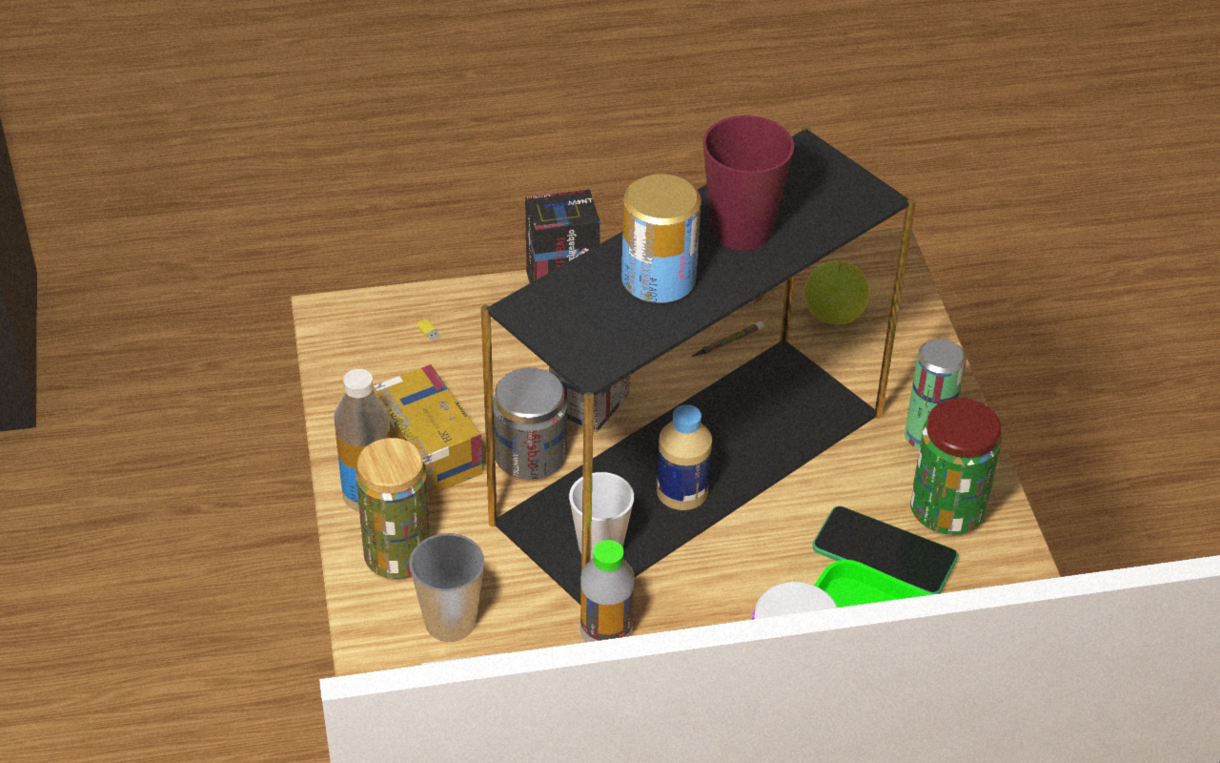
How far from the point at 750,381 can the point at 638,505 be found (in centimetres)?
23.4

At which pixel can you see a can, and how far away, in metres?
[933,383], 2.307 metres

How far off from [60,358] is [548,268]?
1534mm

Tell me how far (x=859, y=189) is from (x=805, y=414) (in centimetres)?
31.9

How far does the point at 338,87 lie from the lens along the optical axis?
14.130ft

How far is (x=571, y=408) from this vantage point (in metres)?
2.397

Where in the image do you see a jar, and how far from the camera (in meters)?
(530, 423), 2.282 meters

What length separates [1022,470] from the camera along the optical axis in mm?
3596

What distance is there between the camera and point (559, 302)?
2080 mm

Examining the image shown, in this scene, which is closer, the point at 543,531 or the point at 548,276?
the point at 548,276

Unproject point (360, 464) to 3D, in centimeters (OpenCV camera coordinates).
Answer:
(-25.4, 8.5, 215.5)

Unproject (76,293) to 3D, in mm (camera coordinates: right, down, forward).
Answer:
(-975, -161, 3865)

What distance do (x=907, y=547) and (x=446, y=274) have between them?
179.5 centimetres

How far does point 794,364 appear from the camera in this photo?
97.43 inches

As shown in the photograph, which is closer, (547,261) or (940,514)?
(940,514)

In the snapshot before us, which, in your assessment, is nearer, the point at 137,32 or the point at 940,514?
the point at 940,514

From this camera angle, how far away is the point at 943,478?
2.238 meters

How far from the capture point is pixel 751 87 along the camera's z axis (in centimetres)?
433.0

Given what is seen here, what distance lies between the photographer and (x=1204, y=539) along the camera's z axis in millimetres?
3495
